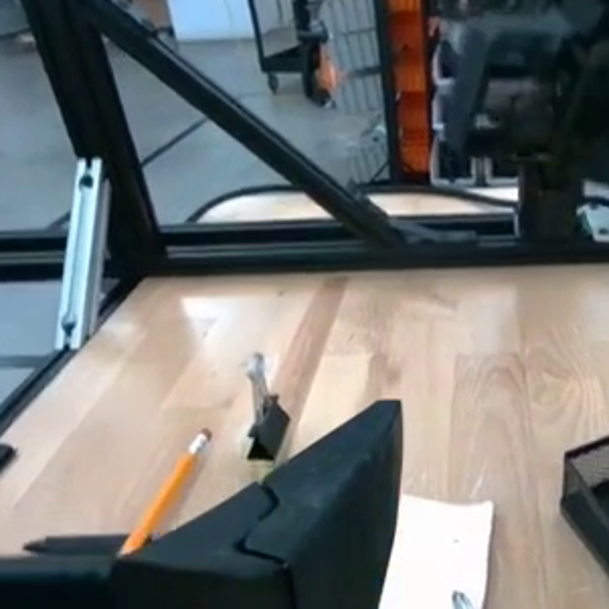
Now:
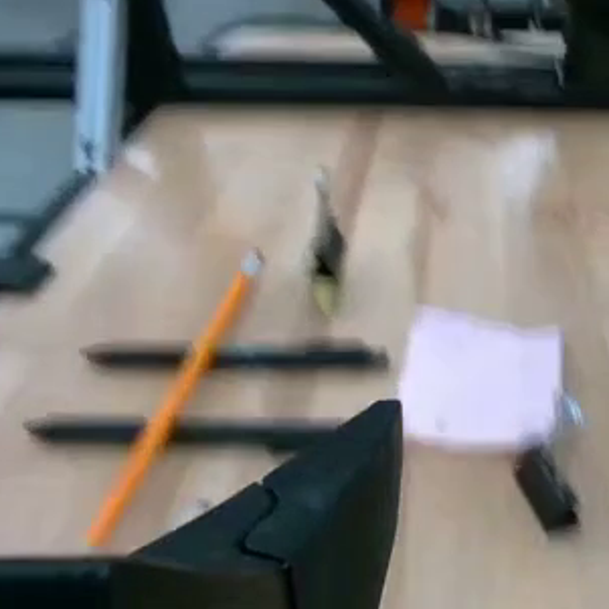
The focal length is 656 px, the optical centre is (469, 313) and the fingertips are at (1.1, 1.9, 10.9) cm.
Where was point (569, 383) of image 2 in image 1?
[497, 560]
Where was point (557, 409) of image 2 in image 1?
[479, 591]
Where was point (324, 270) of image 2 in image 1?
[259, 451]
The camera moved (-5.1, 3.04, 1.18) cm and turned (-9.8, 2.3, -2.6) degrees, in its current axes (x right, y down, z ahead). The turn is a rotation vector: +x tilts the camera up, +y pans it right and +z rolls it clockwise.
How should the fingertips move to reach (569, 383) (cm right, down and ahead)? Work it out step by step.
Same point in image 1: (497, 560)
Lens distortion: small
Corrected for the turn = (497, 560) rotated by (9.8, -2.3, 2.6) degrees = (462, 439)
Shift in x = 462 − 569 = -107 px
Pixels from centre = 462 − 469 = -7 px
Depth = (focal length × move right − pixels from centre × move ahead) ÷ shift = (656 × (-5.1) − (-7) × 1.18) ÷ (-107) = (-3345.6 − (-8.26)) ÷ (-107) = -3337.34 ÷ (-107) = 31.2 cm
Right of the camera = (x − centre x) × depth ÷ focal length = (569 − 469) × 31.2 ÷ 656 = 4.8 cm
Down from the camera = (y − centre y) × depth ÷ focal length = (383 − 313) × 31.2 ÷ 656 = 3.3 cm
From the fingertips = (right, down, depth) − fingertips = (4.8, 3.3, 31.2) − (1.1, 1.9, 10.9) = (3.7, 1.4, 20.3) cm
Between the fingers? no
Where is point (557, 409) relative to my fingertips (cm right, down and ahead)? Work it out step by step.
Same point in image 1: (479, 591)
Lens distortion: small
Corrected for the turn = (479, 591) rotated by (9.8, -2.3, 2.6) degrees = (443, 466)
Shift in x = 443 − 557 = -114 px
Pixels from centre = 443 − 469 = -26 px
Depth = (focal length × move right − pixels from centre × move ahead) ÷ shift = (656 × (-5.1) − (-26) × 1.18) ÷ (-114) = (-3345.6 − (-30.68)) ÷ (-114) = -3314.92 ÷ (-114) = 29.1 cm
Right of the camera = (x − centre x) × depth ÷ focal length = (557 − 469) × 29.1 ÷ 656 = 3.9 cm
Down from the camera = (y − centre y) × depth ÷ focal length = (409 − 313) × 29.1 ÷ 656 = 4.3 cm
From the fingertips = (right, down, depth) − fingertips = (3.9, 4.3, 29.1) − (1.1, 1.9, 10.9) = (2.8, 2.4, 18.2) cm
Between the fingers? no
